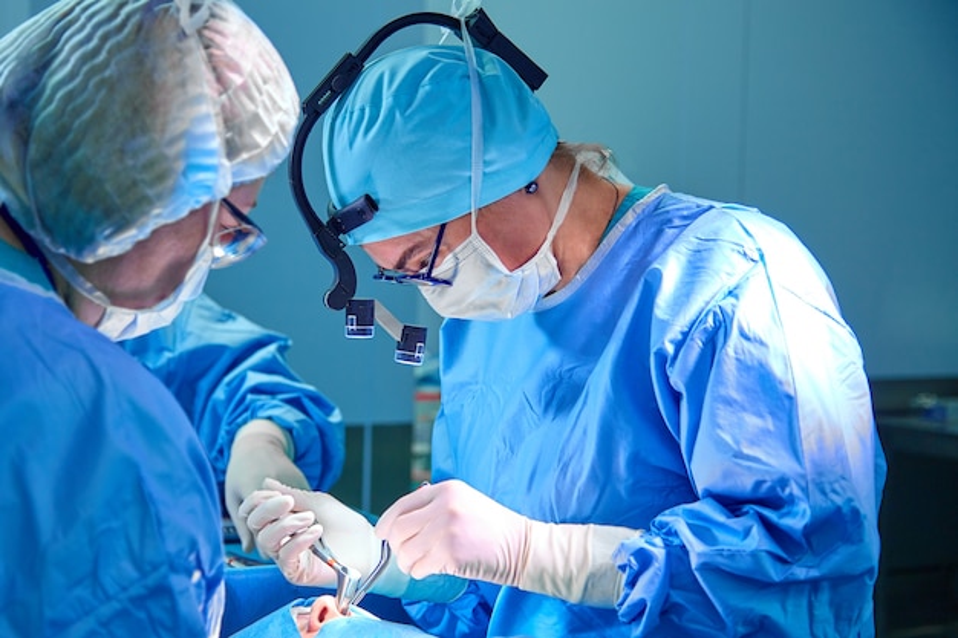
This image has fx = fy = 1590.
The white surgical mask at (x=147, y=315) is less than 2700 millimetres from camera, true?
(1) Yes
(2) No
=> 1
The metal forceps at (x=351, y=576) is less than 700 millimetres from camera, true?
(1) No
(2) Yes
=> 1
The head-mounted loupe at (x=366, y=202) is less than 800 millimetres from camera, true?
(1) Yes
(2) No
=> 2
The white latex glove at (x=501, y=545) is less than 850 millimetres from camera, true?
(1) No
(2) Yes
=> 1
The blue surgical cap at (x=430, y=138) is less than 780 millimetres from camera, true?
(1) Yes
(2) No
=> 2
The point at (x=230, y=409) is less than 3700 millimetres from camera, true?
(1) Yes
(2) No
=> 1
